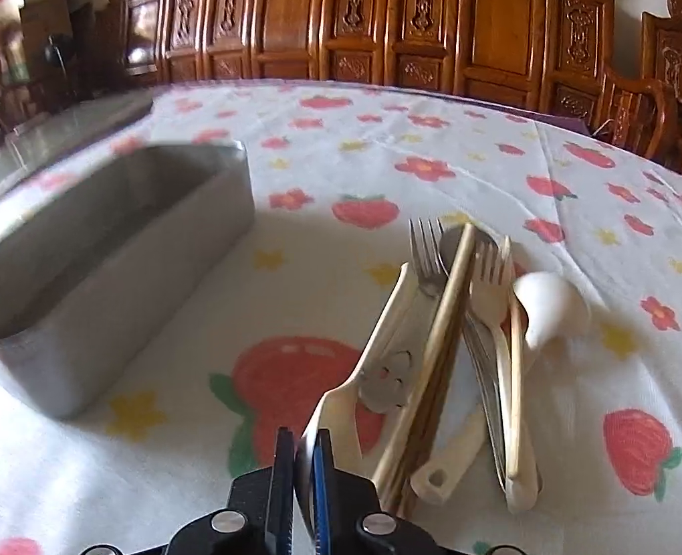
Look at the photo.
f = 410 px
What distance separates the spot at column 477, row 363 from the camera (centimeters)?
About 18.5 centimeters.
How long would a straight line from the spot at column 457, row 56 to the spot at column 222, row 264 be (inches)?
I get 46.0 inches.
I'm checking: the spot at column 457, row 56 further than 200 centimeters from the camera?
No
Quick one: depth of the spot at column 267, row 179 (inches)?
13.9 inches.
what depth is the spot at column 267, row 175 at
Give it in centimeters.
I'd estimate 36.3 centimeters.
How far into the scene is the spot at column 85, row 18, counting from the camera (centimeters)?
I'd estimate 147.1 centimeters.
